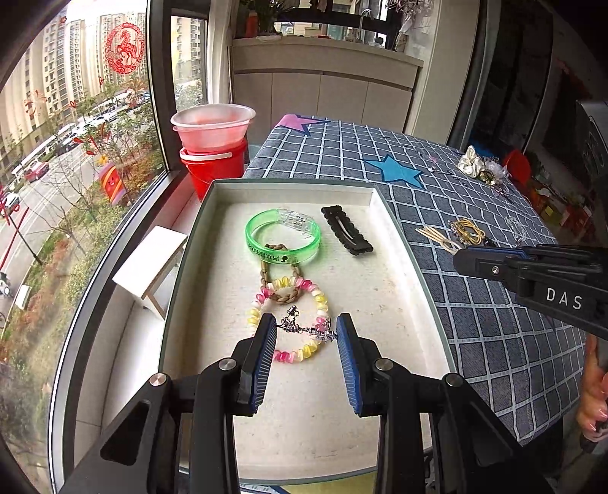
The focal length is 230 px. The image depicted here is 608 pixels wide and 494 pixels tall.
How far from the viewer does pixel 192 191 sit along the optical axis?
1199 mm

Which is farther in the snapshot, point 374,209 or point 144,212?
point 144,212

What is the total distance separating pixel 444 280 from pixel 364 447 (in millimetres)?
194

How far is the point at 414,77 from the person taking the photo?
3.260 feet

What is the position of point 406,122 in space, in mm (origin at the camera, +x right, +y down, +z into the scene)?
(653, -895, 1242)

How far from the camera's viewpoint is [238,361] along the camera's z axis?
0.08m

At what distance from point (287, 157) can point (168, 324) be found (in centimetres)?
33.8

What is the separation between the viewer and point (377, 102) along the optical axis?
1.17m

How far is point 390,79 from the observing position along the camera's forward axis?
1031mm

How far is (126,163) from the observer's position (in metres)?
0.69

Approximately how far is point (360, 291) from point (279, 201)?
154mm

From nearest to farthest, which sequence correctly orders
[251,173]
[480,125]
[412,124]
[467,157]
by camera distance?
[251,173], [467,157], [412,124], [480,125]

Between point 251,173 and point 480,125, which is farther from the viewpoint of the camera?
point 480,125

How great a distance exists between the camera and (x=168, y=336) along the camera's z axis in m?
0.14

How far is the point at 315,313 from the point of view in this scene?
194mm

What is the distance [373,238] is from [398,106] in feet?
4.57

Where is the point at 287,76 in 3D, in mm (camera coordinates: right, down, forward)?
(-116, -1082, 1074)

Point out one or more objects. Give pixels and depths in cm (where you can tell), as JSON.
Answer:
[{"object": "black hair clip", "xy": [346, 230], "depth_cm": 25.9}, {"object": "green bangle", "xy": [283, 240]}, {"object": "shallow tray", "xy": [402, 243], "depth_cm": 22.2}, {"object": "pink-yellow coil bracelet", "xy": [290, 319]}, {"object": "silver chain", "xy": [306, 330]}]
